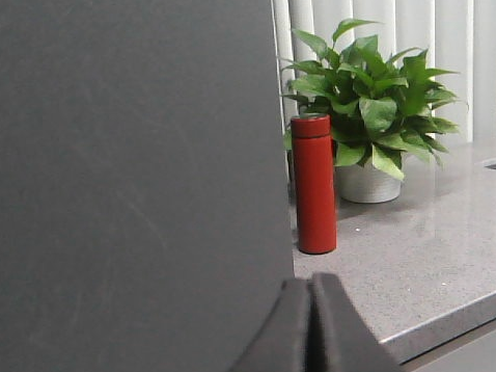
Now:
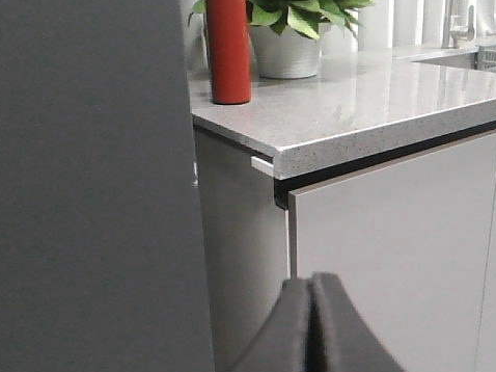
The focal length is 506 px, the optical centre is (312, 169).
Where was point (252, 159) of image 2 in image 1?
hidden
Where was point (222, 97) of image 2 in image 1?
[309, 246]
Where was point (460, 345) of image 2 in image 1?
out of view
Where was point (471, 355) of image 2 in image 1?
out of view
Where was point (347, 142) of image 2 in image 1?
[444, 325]
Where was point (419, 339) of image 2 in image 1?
out of view
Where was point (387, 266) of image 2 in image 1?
out of view
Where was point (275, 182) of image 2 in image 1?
hidden
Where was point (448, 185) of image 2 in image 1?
out of view
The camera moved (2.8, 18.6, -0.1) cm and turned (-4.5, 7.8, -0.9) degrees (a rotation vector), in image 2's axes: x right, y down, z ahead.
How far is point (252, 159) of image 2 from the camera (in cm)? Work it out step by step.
Match in image 1: hidden, so can't triangulate
Depth ≈ 68.1 cm
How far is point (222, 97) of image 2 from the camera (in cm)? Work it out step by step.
Match in image 1: (309, 246)
Lens distortion: small
Without the rotation = (309, 246) rotated by (4.5, -7.8, 0.9) degrees = (239, 206)
Disparity in y = 206 - 97 = 109 px
Pixels from centre = 206 - 169 = 37 px
Depth = (focal length * move down - pixels from centre * move ahead) / disparity = (506 * 18.6 - 37 * (-0.1)) / 109 = (9411.6 - (-3.7)) / 109 = 9415.3 / 109 = 86.4 cm
